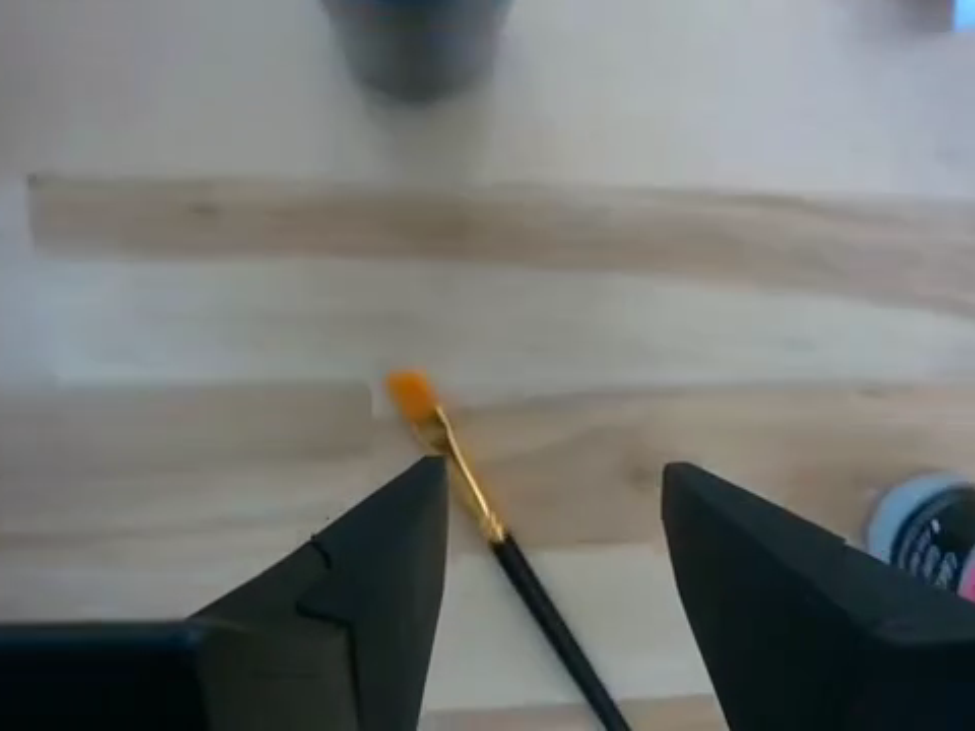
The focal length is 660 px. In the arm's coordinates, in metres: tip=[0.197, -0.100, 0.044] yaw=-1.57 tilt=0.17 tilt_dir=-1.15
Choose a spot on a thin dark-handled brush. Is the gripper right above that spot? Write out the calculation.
Thin dark-handled brush: pixel (476, 498)
Where the gripper would land: (510, 400)
Offset right in the image ≈ -0.008 m
Offset up in the image ≈ -0.024 m
Image right, in the arm's axes = (cos(yaw), sin(yaw)) = (cos(-1.57), sin(-1.57)) = (0.001, -1.000)
Image up, in the arm's axes = (-sin(yaw), cos(yaw)) = (1.000, 0.001)
Move = offset right · image right + offset up · image up = -0.008 · (0.001, -1.000) + (-0.024) · (1.000, 0.001) = (-0.024, 0.008) m
Goal = tip + move = (0.197, -0.100) + (-0.024, 0.008) = (0.173, -0.092) m
Distance to move = √((-0.024)² + 0.008²) = 0.025 m
Lined up (within 0.02 m)? 0.025 ≥ 0.02, so no
